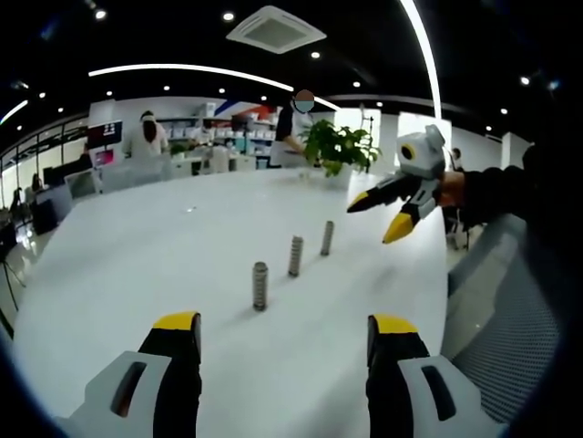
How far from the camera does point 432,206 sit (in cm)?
22.3

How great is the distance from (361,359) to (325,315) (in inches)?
2.64

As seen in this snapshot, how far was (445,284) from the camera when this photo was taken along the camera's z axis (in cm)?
23.9

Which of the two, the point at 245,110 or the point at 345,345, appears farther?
the point at 245,110

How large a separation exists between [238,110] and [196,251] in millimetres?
4940

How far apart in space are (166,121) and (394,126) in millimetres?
5445

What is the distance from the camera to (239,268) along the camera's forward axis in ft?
0.87

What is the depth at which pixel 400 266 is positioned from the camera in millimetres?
292

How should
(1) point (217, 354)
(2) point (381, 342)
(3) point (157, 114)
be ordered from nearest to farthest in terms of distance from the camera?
(2) point (381, 342), (1) point (217, 354), (3) point (157, 114)

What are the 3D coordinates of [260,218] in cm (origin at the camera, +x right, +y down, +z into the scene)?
(-6.8, -1.9, 45.4)

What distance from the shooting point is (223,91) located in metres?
3.69

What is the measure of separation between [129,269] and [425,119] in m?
5.32

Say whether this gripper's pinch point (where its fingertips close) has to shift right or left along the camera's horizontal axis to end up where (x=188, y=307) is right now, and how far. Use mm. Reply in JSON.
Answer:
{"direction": "left", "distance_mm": 117}

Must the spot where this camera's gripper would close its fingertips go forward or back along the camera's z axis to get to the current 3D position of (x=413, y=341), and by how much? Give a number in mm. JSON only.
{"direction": "back", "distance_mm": 48}

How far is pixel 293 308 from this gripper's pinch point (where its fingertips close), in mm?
94

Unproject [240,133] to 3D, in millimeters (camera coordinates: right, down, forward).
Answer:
(-1047, -1984, 3712)

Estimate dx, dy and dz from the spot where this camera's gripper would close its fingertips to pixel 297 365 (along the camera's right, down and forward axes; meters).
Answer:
(0.003, 0.062, 0.020)

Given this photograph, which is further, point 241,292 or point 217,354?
point 241,292

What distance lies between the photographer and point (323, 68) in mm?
3115

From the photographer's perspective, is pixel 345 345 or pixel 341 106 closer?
pixel 345 345

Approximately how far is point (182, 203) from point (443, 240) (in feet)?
2.52

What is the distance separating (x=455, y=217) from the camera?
2525 millimetres

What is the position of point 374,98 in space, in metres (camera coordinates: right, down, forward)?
(2.124, -3.199, 3.698)

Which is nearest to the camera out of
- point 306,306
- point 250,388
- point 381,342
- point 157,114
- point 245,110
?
point 381,342

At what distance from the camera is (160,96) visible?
2883 millimetres

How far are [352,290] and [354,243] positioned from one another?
0.15m

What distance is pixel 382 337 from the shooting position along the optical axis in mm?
77
